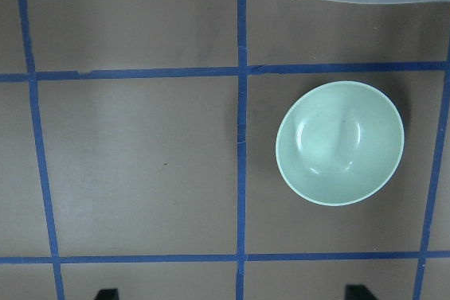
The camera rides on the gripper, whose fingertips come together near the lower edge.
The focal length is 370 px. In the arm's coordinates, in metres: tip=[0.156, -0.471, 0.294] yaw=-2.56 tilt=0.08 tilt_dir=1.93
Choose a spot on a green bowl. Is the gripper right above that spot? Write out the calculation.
Green bowl: pixel (339, 146)
Spot straight below the gripper: (217, 161)
Offset right in the picture ≈ 0.147 m
Offset up in the picture ≈ 0.017 m
Picture right, in the arm's axes = (cos(yaw), sin(yaw)) = (cos(-2.56), sin(-2.56)) = (-0.836, -0.549)
Picture up, in the arm's axes = (-sin(yaw), cos(yaw)) = (0.549, -0.836)
Move = offset right * picture right + offset up * picture up = 0.147 * (-0.836, -0.549) + 0.017 * (0.549, -0.836) = (-0.114, -0.095) m
Goal = tip + move = (0.156, -0.471) + (-0.114, -0.095) = (0.042, -0.566) m
Length of the move = sqrt((-0.114)^2 + (-0.095)^2) = 0.148 m
Lined up (within 0.02 m)? 0.148 >= 0.02, so no
